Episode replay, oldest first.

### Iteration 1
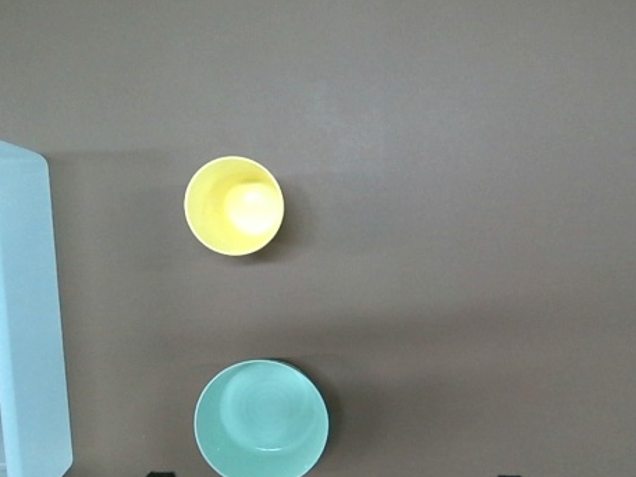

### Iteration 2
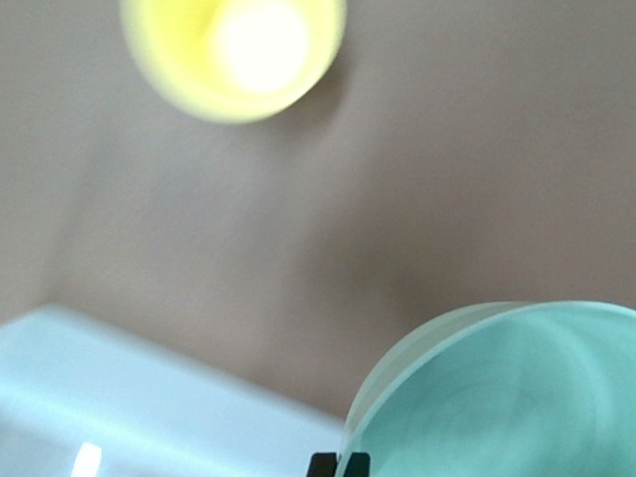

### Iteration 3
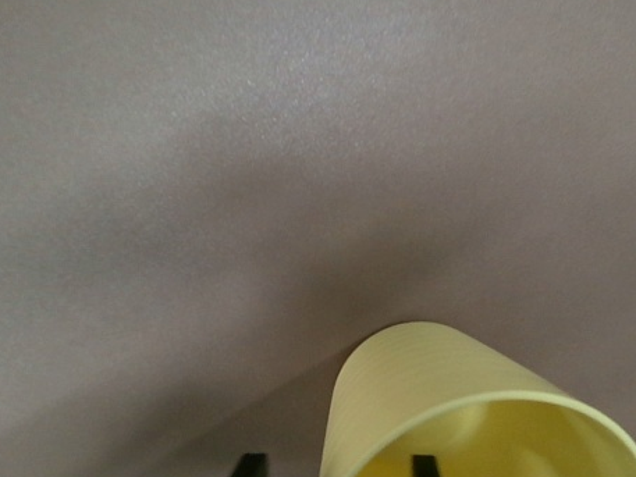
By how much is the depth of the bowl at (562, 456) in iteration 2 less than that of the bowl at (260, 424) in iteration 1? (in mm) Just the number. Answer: 330
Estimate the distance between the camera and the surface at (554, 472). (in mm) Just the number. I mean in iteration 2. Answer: 185
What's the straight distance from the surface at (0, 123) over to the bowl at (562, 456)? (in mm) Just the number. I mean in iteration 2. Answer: 306
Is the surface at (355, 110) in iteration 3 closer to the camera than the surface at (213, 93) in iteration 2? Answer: yep
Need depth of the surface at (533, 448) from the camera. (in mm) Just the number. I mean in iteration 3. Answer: 154
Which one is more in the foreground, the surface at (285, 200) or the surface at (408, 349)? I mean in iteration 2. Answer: surface at (408, 349)
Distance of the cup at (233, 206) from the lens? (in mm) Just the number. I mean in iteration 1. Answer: 501
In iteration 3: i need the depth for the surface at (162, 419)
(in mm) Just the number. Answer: 181
